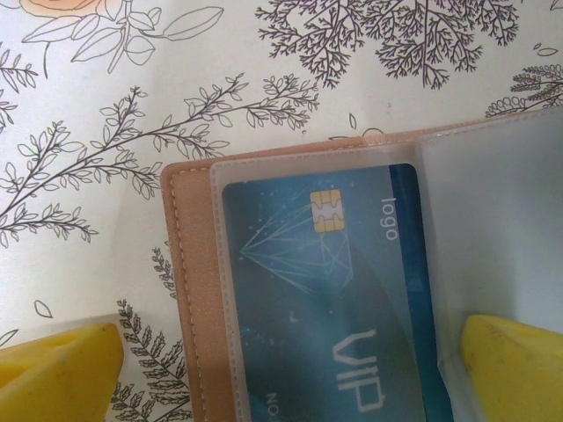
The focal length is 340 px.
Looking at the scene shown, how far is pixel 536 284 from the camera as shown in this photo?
0.097 m

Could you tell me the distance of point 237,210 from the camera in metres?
0.096

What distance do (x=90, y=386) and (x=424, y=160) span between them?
0.349ft

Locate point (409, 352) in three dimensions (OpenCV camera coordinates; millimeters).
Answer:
(35, 39, 95)

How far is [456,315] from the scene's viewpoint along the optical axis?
9.6cm

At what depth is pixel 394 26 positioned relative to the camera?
0.108 meters

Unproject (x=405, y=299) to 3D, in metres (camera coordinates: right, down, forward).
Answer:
(0.034, 0.025, 0.096)

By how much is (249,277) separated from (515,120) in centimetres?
9.1

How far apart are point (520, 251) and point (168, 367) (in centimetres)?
10.7

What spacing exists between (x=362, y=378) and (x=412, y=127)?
0.246 ft

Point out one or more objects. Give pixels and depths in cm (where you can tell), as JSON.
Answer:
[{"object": "card holder", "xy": [186, 290], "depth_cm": 10.0}, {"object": "clear pocket", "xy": [224, 264]}]

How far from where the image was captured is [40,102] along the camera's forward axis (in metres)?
0.107

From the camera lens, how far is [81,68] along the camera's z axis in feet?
0.353

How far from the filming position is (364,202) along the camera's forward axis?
9.5cm

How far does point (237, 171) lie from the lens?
0.098 meters
